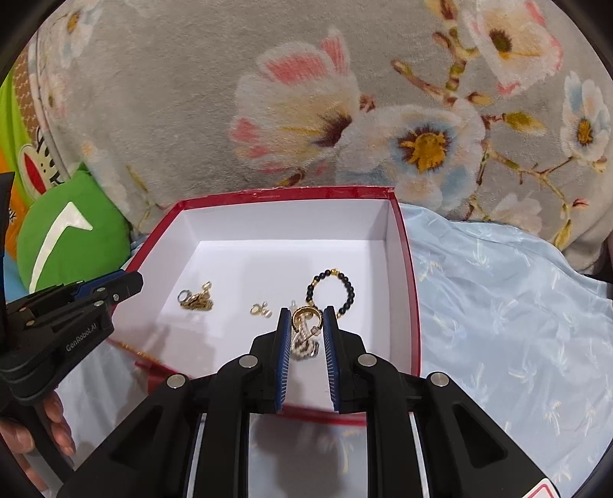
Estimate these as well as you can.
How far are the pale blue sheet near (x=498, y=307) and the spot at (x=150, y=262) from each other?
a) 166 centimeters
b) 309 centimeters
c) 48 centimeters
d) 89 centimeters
c
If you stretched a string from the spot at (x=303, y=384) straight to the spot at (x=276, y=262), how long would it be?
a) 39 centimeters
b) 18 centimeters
b
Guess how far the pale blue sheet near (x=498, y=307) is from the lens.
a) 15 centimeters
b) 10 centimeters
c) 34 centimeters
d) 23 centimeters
d
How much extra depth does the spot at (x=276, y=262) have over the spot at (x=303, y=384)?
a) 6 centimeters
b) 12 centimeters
b
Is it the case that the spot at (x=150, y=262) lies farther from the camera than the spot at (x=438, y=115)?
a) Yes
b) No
a
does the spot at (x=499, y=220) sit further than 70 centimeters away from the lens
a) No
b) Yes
a
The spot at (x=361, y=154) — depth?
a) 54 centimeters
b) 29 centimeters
b
